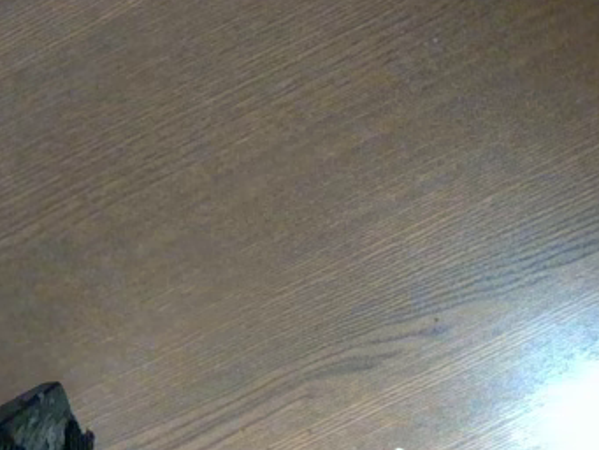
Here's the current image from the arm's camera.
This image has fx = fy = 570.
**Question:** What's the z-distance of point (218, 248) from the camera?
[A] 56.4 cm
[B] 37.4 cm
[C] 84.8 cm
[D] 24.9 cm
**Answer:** [B]

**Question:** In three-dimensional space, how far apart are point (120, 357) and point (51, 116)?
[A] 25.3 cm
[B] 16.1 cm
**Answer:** [B]

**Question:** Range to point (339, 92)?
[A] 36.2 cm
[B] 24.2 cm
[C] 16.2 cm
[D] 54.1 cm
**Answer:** [A]

